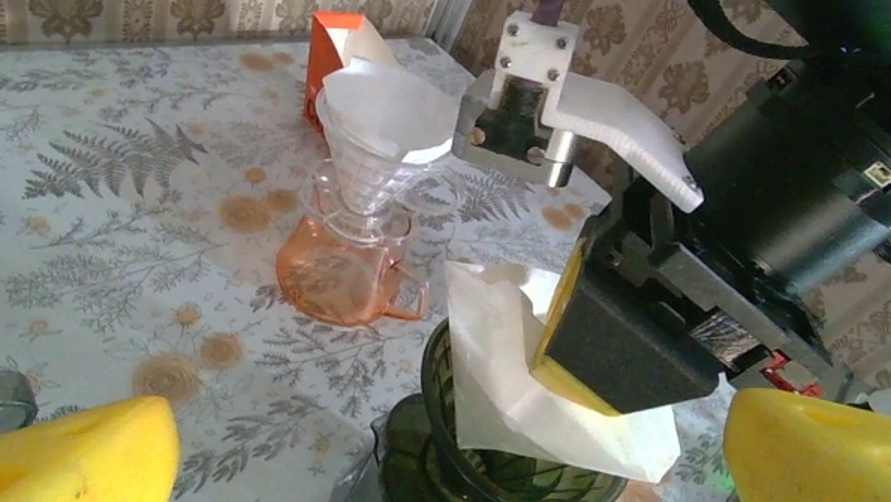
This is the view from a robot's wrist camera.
Q1. how far the filter at (517,363) from gripper fingers
Measure in inches.
A1. 5.3

